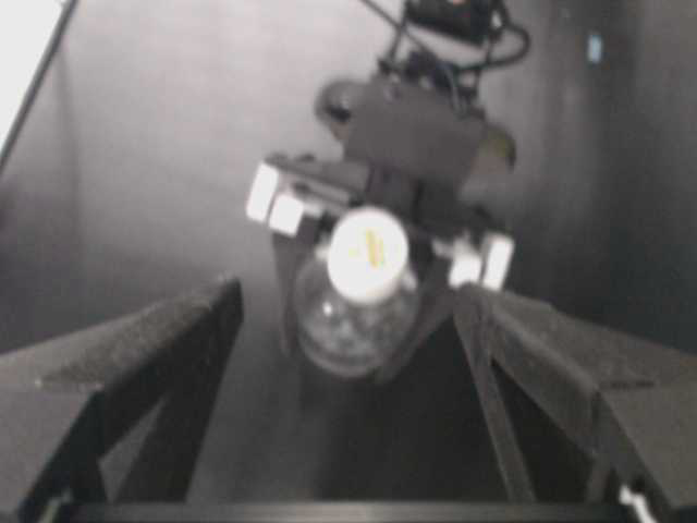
Question: Tell me how far into the scene the surface at x=34, y=276 sits, measured from the camera. (in cm)
Answer: 48.9

Question: Tell me how far into the scene the surface at x=618, y=121 sits, measured from the camera. (in cm)
Answer: 51.8

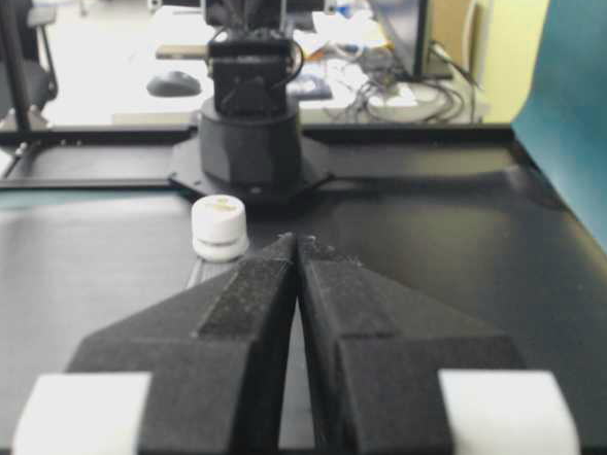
Question: Tell me how far into the scene the surface at x=425, y=111 sits, measured from the camera. (in cm)
Answer: 111.6

Question: Tell me how far into the scene the surface at x=434, y=75 sits, measured from the camera. (in cm)
Answer: 126.9

